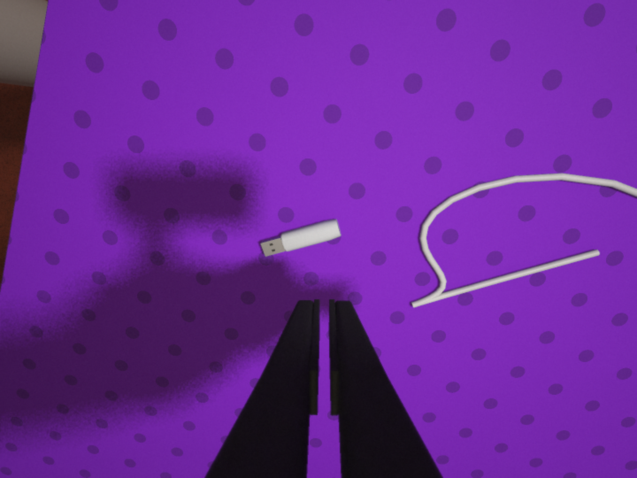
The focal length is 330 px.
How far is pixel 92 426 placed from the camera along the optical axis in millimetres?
242

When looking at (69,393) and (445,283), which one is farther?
(69,393)

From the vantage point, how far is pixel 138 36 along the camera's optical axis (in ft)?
0.520

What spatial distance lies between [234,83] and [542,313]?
214 millimetres

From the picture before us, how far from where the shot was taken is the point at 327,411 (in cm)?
22.8

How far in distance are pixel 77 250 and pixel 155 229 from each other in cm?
5.1

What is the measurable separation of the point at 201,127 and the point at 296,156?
0.167ft

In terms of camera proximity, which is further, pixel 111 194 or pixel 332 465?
pixel 332 465

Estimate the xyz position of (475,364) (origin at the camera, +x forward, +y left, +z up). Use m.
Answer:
(0.210, -0.099, -0.079)

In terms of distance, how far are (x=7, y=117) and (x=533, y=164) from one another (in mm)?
1068

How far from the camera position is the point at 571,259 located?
18.1 centimetres

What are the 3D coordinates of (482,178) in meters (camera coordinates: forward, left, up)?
(0.172, -0.085, 0.032)

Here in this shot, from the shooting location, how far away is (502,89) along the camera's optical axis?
0.521ft

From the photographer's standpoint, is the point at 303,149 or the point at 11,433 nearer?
the point at 303,149

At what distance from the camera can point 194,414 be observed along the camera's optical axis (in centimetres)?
23.4

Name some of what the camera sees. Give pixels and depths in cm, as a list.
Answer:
- plug (302, 237): 17.7 cm

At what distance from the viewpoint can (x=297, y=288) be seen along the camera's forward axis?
0.198 metres

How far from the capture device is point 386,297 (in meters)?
0.197
